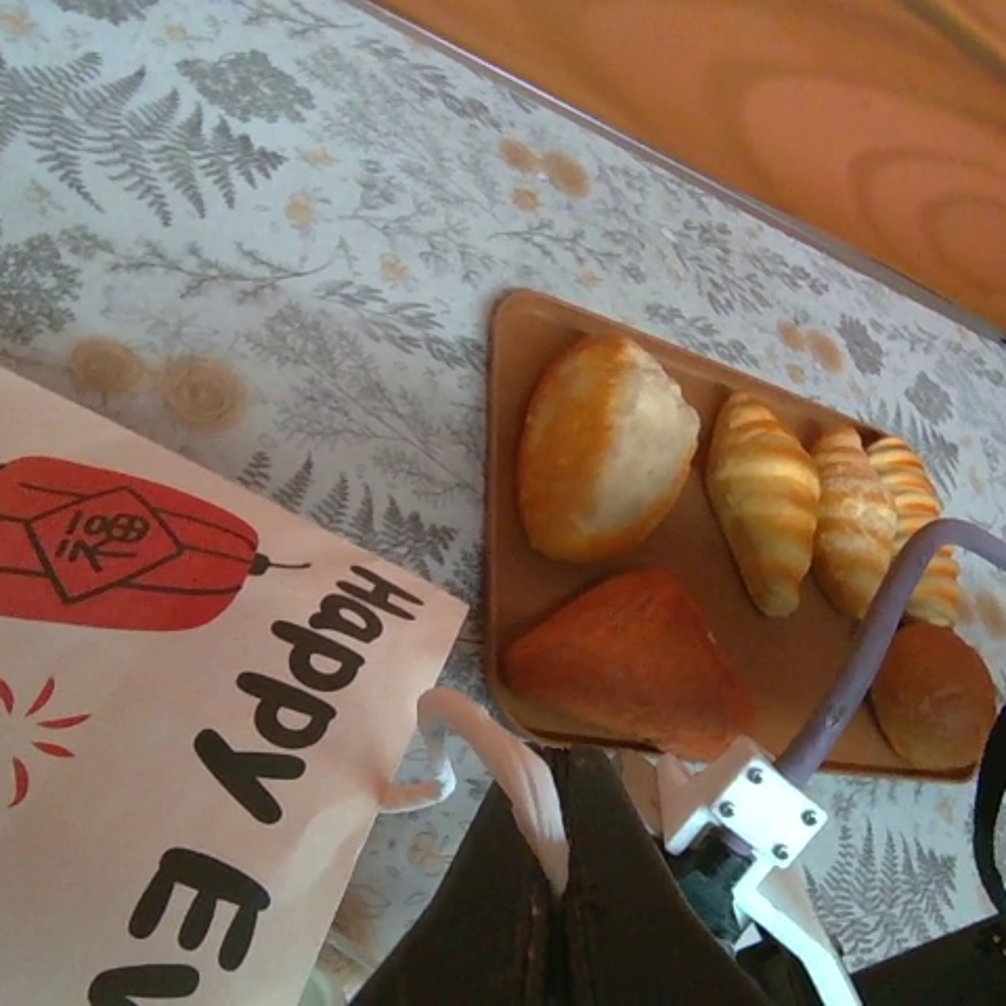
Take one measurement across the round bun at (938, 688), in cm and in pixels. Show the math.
True span ≈ 8.9 cm
Opposite edges: (909, 764), (958, 637)
Apparent span = √((958 − 909)² + (764 − 637)²) = 136 px
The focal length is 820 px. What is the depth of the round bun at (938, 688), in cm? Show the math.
Distance = focal length × true span ÷ apparent span = 820 × 8.9 ÷ 136 = 53.7 cm
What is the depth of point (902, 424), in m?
0.693
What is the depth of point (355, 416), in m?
0.411
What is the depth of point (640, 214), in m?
0.611
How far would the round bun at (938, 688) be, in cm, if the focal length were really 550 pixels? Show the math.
Distance = focal length × true span ÷ apparent span = 550 × 8.9 ÷ 136 = 36.0 cm
